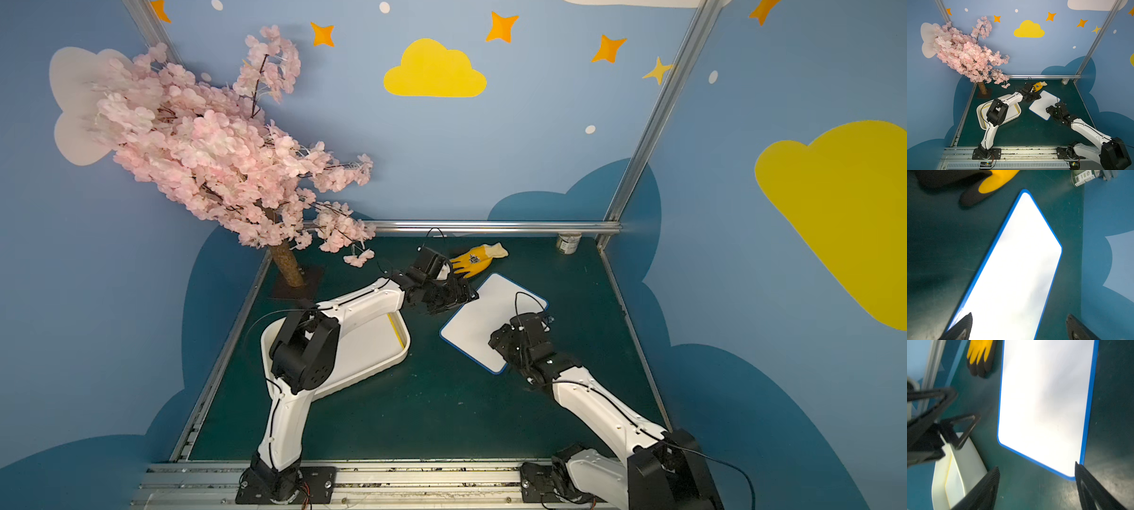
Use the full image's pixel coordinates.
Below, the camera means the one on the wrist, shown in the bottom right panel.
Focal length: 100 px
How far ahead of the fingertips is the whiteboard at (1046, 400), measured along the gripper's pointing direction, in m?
around 0.12 meters

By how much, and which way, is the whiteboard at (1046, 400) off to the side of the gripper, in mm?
21 millimeters right

